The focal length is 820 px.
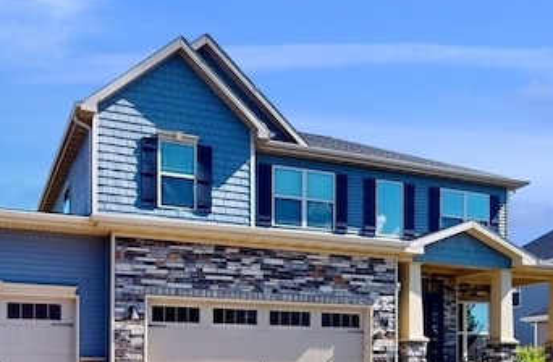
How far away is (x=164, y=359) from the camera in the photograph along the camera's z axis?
16180mm

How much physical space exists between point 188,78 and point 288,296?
218 inches

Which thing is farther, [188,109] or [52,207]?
[52,207]

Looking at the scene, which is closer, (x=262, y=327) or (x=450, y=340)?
(x=262, y=327)

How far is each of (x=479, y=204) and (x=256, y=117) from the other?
6963mm

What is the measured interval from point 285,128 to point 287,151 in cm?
86

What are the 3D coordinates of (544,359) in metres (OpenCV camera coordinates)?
(7.94, 5.29, 23.74)

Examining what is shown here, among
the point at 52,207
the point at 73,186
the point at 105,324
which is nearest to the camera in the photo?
the point at 105,324

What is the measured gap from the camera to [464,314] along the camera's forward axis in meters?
23.9

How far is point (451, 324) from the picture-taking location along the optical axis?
23.5m

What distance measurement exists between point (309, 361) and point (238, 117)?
19.3 feet

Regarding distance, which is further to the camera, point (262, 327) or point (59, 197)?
point (59, 197)

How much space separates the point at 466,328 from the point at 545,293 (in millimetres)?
9223

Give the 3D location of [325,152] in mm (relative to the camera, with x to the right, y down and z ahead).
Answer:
(1242, -702, 20622)

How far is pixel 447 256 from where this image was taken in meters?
20.1

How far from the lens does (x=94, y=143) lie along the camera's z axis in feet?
57.8

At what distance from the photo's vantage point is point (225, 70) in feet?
69.3

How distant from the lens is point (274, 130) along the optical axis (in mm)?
21015

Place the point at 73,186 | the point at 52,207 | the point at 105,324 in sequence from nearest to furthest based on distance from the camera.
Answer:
the point at 105,324, the point at 73,186, the point at 52,207

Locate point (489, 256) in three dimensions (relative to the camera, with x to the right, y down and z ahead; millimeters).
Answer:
(5457, 1924, 20762)

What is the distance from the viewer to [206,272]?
54.8 ft

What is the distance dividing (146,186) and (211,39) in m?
4.73

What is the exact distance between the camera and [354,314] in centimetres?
1821
